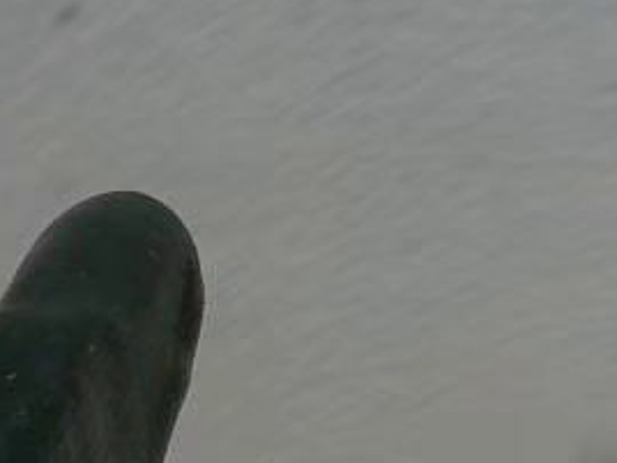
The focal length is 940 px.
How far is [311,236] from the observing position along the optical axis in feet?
0.501

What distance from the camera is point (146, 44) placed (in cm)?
12.9

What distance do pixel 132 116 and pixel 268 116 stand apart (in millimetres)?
19

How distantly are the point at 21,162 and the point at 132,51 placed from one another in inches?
0.86

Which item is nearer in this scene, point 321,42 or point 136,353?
point 136,353

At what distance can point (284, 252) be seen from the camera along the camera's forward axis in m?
0.153

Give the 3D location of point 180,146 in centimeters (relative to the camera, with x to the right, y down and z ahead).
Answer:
(-1.8, -1.2, 13.9)

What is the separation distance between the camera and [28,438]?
6.6cm

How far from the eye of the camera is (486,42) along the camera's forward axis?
141 millimetres

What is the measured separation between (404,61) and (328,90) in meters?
0.012

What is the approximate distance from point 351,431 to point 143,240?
0.096m

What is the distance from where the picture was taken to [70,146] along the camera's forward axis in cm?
13.4

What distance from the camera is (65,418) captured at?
6.8 cm

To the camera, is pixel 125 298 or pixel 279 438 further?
pixel 279 438

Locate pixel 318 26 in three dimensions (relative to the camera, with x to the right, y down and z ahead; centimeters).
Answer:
(0.2, -2.9, 13.3)

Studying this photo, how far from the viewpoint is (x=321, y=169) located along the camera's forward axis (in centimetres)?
14.6

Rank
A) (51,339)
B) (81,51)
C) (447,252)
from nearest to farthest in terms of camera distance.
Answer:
(51,339) → (81,51) → (447,252)

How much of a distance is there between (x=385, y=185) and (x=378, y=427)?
2.15 inches

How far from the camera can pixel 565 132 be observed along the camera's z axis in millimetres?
153

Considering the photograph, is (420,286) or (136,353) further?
(420,286)

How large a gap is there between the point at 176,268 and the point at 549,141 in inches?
3.18

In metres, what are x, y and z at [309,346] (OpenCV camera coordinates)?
(0.001, 0.020, 0.166)

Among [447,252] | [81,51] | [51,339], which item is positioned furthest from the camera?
[447,252]
